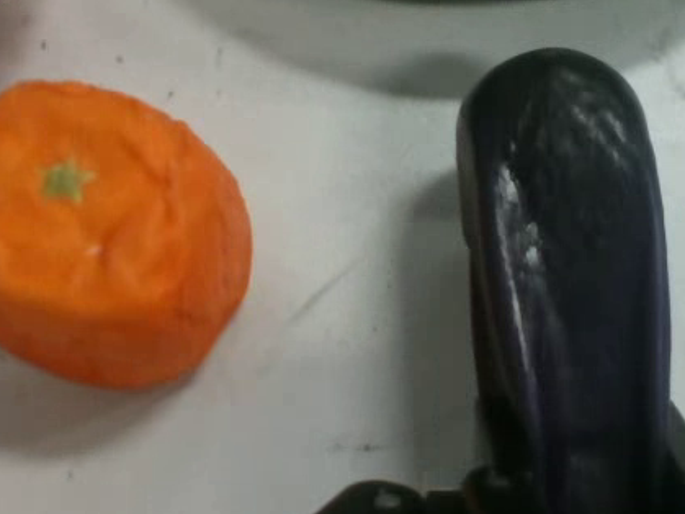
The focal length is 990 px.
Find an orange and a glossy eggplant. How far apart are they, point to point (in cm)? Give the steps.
Orange: at (95, 229), depth ≈ 18.2 cm
Glossy eggplant: at (568, 275), depth ≈ 16.7 cm
Gap across the image ≈ 8.5 cm
Depth gap = 18.2 − 16.7 = 1.5 cm
Distance = √(gap across the image² + depth gap²) = √(8.5² + 1.5²) = 8.6 cm
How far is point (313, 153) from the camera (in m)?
0.244
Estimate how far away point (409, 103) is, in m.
0.249
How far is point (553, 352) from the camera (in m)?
0.162
